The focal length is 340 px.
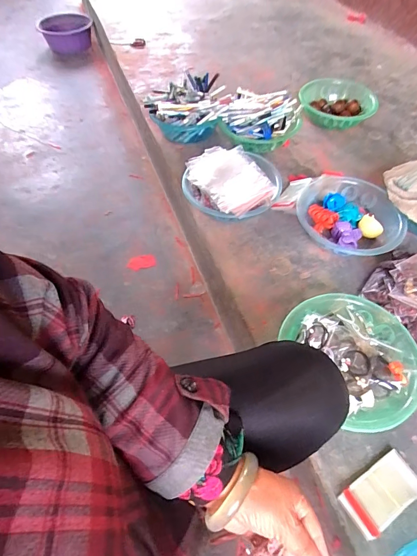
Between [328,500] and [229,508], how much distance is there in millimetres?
315

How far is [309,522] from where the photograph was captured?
32.6cm

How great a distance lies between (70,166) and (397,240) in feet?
3.703

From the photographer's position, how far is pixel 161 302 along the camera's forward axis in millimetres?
940

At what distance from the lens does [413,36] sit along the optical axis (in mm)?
1453

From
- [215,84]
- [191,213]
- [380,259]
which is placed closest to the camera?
[380,259]

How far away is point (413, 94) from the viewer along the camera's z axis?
1194mm

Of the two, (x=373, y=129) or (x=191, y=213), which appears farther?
(x=373, y=129)

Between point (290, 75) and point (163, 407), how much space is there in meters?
1.274

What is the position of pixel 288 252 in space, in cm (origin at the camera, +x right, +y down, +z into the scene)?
(18.7, -6.0, 79.3)

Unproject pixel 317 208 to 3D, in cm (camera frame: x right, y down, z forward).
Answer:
(26.0, -16.6, 81.5)

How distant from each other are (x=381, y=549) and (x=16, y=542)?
54.4 cm

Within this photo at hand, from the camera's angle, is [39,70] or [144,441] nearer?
[144,441]

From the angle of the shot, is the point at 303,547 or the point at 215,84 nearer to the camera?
the point at 303,547

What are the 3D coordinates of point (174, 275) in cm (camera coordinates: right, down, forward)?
(-9.7, -0.6, 98.5)

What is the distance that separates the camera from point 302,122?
99.6 centimetres

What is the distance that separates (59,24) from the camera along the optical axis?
1.698 meters

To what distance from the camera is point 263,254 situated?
793 mm

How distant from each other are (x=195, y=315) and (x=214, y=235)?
0.225m

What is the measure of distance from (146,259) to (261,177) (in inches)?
16.60

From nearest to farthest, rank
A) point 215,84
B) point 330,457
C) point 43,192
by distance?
point 330,457 < point 215,84 < point 43,192

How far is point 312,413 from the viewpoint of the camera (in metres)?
0.369

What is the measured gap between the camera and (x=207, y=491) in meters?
0.308
